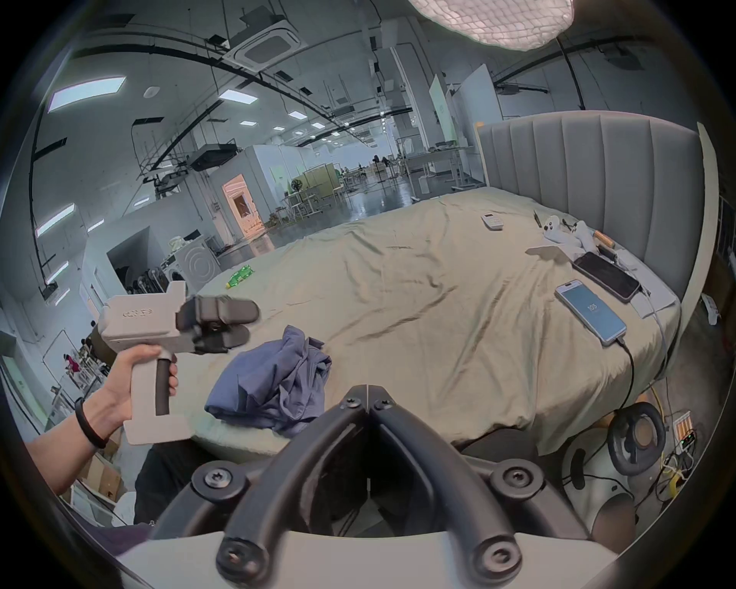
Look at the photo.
Q: Where along the depth axis is the spot at 256,441, counting from the camera?
A: About 26.2 cm
Q: What's the as-the-crow-flies distance from the spot at 256,441 to the spot at 335,158?
A: About 758.6 cm
Q: the depth at the spot at 335,158?
A: About 616.3 cm
Q: Distance of the spot at 465,307 from the lens?
A: About 36.8 cm
Q: Is the camera closer to the spot at 237,287 than to the spot at 385,326?
A: No
Q: Estimate the camera's range to the spot at 349,307.
A: About 47.9 cm
Q: the camera and the spot at 209,217 less than 300 cm apart?
A: No
Q: Next, the distance between the spot at 385,326 and the spot at 349,307.
A: About 11.6 cm
